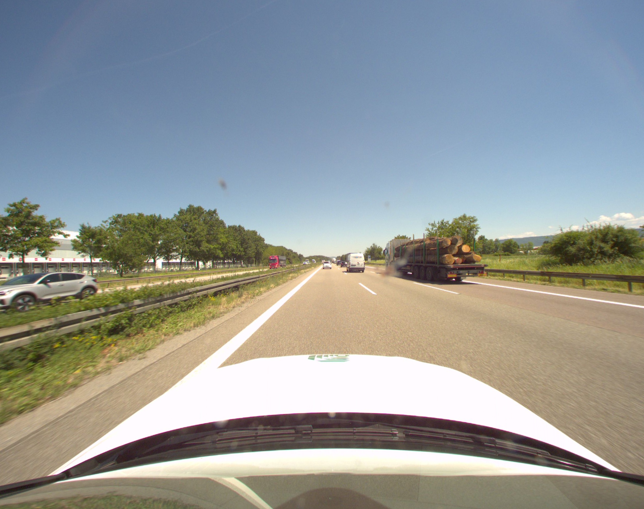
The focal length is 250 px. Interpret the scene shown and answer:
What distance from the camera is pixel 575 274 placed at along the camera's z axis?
43.6 ft

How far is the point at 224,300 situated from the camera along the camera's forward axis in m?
9.45

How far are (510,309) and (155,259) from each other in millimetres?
69227

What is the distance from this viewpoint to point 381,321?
247 inches

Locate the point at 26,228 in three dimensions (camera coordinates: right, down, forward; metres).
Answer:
(-35.92, -3.06, 31.37)

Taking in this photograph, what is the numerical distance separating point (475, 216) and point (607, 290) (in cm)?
2663

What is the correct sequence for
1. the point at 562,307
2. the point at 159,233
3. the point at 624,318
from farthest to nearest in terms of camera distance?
the point at 159,233, the point at 562,307, the point at 624,318

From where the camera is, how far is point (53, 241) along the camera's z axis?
35.0 m

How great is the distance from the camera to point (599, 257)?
16.9m

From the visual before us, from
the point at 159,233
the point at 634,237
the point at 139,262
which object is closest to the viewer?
the point at 634,237

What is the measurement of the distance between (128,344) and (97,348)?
580 millimetres

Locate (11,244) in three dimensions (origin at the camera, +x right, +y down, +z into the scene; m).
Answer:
(-37.81, -1.15, 31.43)

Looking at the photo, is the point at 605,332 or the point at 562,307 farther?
the point at 562,307

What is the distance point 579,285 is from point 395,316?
1299cm

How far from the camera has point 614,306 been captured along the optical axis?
7760mm

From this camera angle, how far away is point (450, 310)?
7.66m

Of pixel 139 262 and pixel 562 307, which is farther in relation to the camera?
pixel 139 262

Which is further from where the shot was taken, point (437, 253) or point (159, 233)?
point (159, 233)

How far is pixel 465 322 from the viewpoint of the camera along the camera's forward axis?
612 centimetres

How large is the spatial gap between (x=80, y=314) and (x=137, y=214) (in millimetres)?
76754

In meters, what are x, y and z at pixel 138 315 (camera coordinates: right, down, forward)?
(-4.11, 1.35, 5.73)

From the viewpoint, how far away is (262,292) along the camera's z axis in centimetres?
1260

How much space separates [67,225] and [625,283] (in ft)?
184
